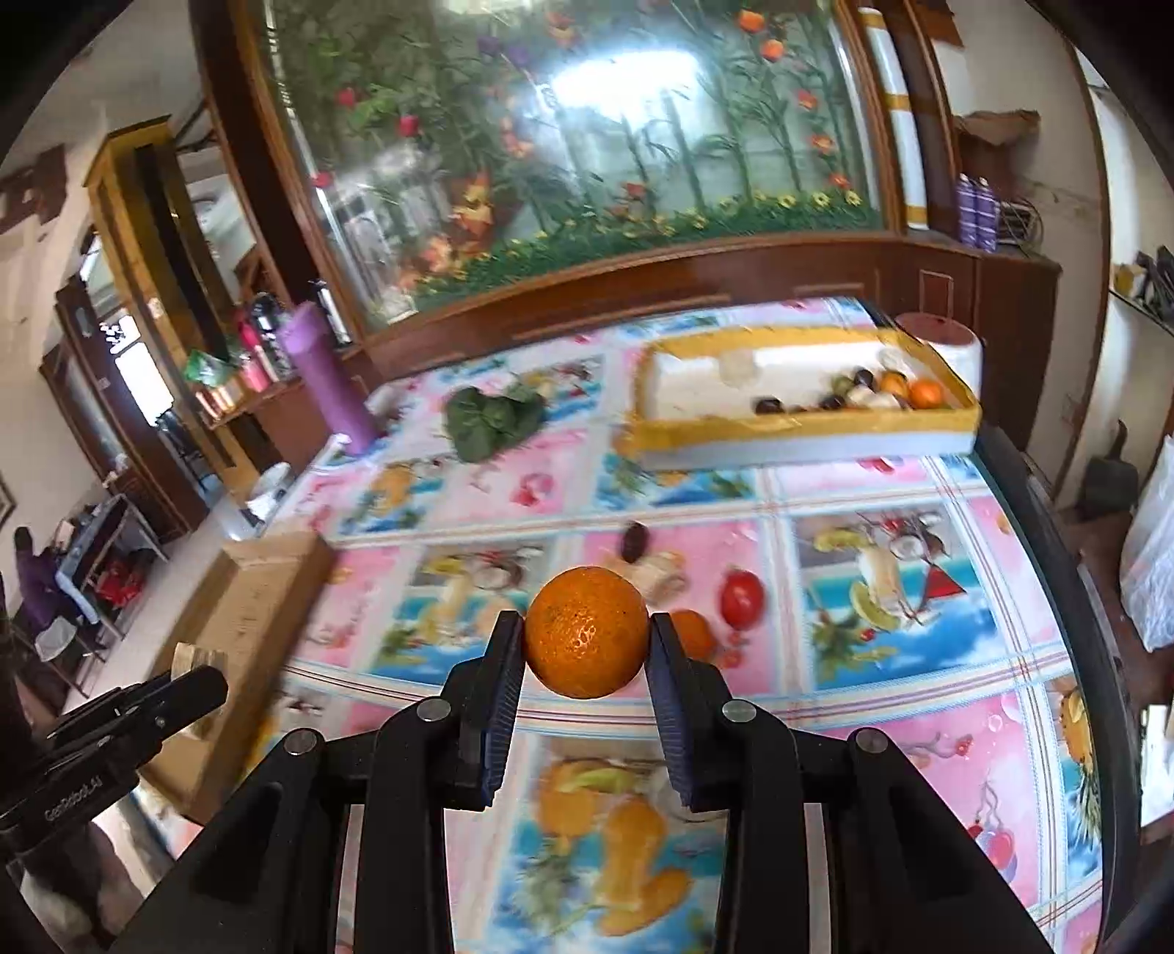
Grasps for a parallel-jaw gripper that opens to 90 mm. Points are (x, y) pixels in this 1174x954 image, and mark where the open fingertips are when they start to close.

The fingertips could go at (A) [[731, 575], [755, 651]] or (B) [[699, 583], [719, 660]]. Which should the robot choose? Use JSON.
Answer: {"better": "A", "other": "slips"}

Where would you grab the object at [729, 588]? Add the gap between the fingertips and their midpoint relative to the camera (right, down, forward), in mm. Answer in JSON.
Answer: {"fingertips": [[728, 569], [761, 658]], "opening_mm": 64, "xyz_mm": [92, 58, 237]}

